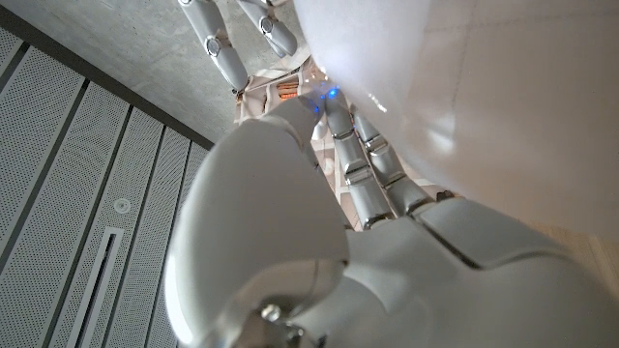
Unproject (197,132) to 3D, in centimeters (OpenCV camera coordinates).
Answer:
(-80.0, -32.1, 161.3)

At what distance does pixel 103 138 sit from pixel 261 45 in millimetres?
900

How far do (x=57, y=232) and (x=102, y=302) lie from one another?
13.44 inches

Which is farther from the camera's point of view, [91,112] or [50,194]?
[91,112]

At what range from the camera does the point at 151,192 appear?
4.092 feet

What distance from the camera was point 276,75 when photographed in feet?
3.146

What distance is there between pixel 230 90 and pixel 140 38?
1.400 ft

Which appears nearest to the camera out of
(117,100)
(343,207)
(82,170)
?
(343,207)

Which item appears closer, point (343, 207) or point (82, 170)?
point (343, 207)

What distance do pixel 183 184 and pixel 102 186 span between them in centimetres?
42.9

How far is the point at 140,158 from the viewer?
1.226 m

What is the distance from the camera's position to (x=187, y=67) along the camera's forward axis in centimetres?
110.1

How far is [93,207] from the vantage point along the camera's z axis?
100.5 cm

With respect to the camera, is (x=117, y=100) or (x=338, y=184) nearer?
(x=338, y=184)

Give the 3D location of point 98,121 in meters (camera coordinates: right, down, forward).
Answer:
(-1.026, -0.266, 1.071)

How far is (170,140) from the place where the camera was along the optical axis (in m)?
1.404

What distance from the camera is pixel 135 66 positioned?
3.602ft

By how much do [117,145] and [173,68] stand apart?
18.75 inches

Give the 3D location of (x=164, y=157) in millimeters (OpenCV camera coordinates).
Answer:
(-878, -130, 1354)

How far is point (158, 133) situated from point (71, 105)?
0.388 metres

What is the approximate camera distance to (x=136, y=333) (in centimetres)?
108.5

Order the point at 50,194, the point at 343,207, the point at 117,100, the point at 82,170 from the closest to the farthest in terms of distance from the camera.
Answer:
1. the point at 343,207
2. the point at 50,194
3. the point at 82,170
4. the point at 117,100

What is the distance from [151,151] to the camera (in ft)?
4.209
